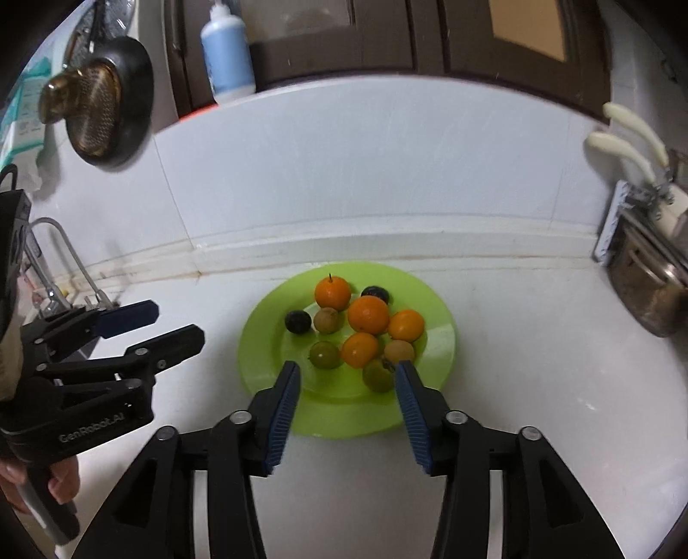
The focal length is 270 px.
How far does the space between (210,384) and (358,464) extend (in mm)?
169

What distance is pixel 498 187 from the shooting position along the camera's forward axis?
29.5cm

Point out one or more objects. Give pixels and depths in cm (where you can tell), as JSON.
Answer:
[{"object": "steel pot", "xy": [654, 297]}, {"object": "strainer", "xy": [90, 112]}, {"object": "lime-green plate", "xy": [258, 357], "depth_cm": 24.5}, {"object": "faucet", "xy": [77, 261]}, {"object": "green fruit", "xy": [325, 354], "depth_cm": 23.0}, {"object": "bottle", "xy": [228, 56]}]

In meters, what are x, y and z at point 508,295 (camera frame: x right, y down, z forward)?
(0.204, 0.000, 0.292)

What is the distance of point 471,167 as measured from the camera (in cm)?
28.1

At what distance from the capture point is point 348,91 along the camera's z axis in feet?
0.757

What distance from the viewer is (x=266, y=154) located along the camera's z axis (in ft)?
0.927

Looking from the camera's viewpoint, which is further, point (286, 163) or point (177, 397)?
point (286, 163)

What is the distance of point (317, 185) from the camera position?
313 mm

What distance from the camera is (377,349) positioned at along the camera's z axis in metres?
0.230

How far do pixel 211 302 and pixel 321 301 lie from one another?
0.561ft

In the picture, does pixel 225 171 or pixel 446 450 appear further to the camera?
pixel 225 171

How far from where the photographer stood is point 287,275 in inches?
14.30

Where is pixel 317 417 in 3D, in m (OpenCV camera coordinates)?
(-0.024, 0.098, 0.196)

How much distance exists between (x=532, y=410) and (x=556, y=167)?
323 millimetres

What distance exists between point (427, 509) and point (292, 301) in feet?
0.827

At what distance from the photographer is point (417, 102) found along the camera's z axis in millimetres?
234
